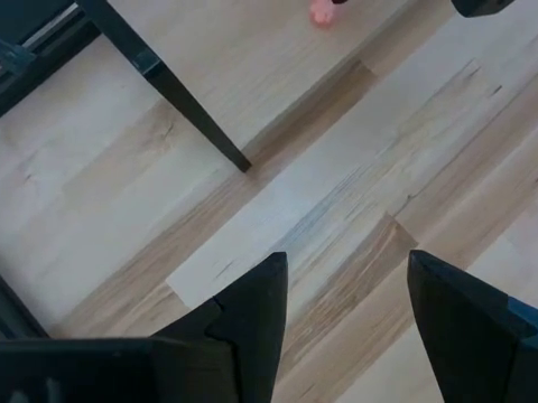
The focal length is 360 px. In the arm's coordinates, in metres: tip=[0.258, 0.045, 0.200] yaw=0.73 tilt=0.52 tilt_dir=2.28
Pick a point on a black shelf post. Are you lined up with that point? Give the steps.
Black shelf post: pixel (176, 95)
Spot straight below the gripper: (323, 269)
Gap right in the picture ≈ -0.081 m
Gap up in the picture ≈ 0.088 m
Picture right, in the arm's axes = (cos(yaw), sin(yaw)) = (cos(0.73), sin(0.73)) = (0.745, 0.667)
Picture up, in the arm's axes = (-sin(yaw), cos(yaw)) = (-0.667, 0.745)
Move = gap right × picture right + gap up × picture up = -0.081 × (0.745, 0.667) + 0.088 × (-0.667, 0.745) = (-0.119, 0.012) m
New position = tip + move = (0.258, 0.045) + (-0.119, 0.012) = (0.139, 0.057) m
Distance to move = √((-0.119)² + 0.012²) = 0.120 m
Lined up (within 0.02 m)? 0.120 ≥ 0.02, so no
